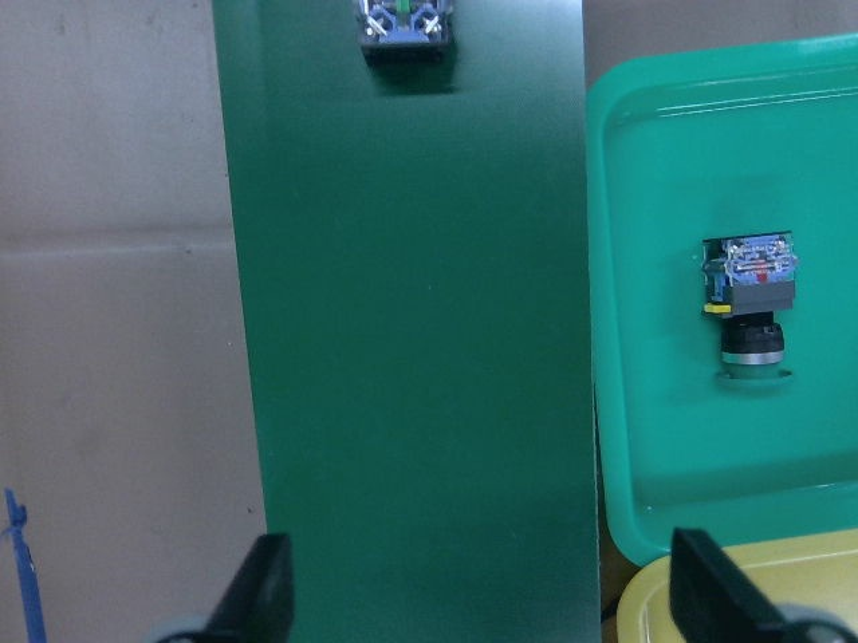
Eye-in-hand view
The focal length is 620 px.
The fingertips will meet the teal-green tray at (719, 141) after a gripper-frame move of 5.4 inches to the right, 5.4 inches up and 7.0 inches forward.
